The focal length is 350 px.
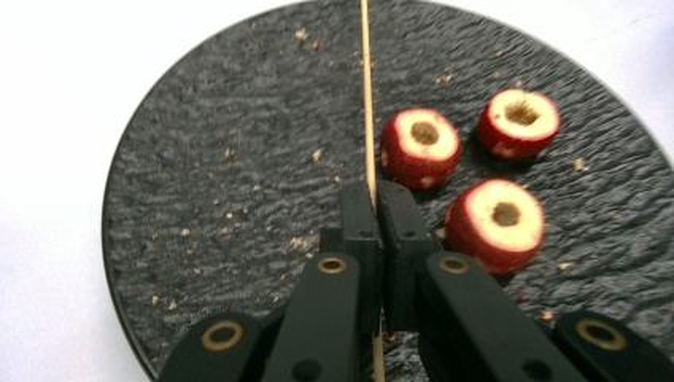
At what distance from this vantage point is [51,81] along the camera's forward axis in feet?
0.554

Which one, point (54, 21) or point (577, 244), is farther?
point (54, 21)

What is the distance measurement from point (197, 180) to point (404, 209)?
77 mm

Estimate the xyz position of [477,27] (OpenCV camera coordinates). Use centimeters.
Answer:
(7.2, -8.4, 17.6)

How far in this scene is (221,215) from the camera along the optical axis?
0.120 meters

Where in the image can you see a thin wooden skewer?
(366,96)

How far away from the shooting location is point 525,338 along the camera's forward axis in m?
0.050

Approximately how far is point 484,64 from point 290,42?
96 mm

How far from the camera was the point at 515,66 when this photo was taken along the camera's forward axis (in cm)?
16.7

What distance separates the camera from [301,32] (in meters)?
0.169

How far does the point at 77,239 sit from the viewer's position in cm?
12.8

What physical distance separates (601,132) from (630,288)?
2.69 inches

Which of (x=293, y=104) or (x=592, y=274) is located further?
(x=293, y=104)

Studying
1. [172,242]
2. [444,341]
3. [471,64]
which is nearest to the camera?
[444,341]

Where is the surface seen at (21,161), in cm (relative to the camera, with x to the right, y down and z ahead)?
(-13.3, -1.3, 14.4)

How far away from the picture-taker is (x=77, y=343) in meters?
0.111

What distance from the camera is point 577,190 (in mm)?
136

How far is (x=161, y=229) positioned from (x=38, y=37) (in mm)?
159

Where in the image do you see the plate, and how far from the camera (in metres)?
(240, 159), 0.133 metres
